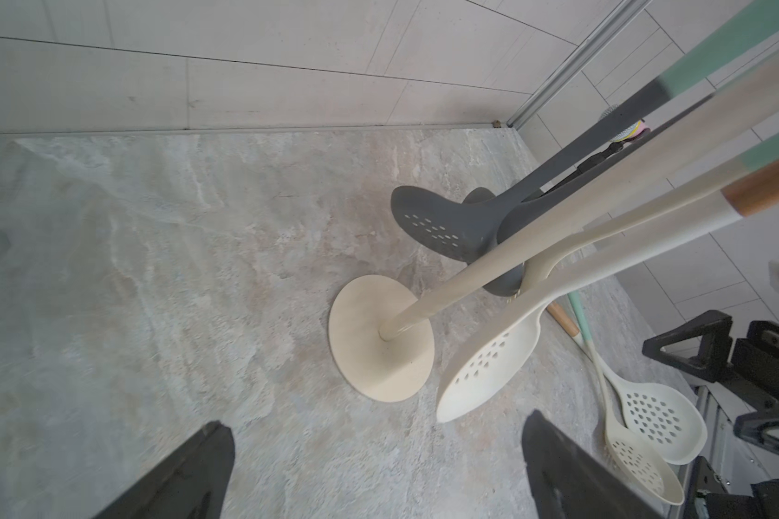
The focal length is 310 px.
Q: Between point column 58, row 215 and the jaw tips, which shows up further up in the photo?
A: point column 58, row 215
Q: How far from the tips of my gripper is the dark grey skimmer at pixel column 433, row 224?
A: 0.169 meters
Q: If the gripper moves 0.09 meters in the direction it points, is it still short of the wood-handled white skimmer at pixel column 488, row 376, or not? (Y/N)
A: Y
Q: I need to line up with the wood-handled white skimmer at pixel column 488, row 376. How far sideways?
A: right: 0.091 meters
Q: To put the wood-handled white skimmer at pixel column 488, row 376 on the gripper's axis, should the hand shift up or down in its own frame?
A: down
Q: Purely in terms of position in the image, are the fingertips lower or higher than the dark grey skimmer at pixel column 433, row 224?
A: lower
